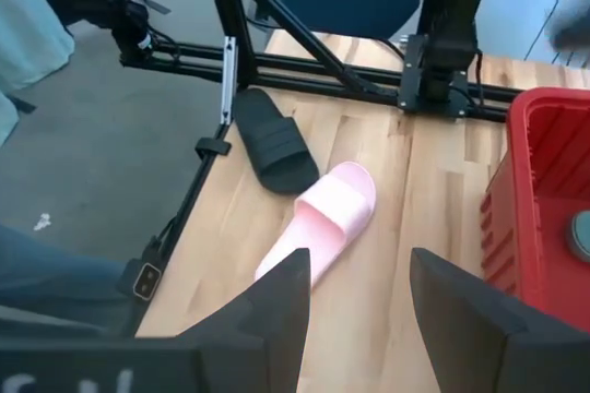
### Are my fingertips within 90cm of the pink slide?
Yes.

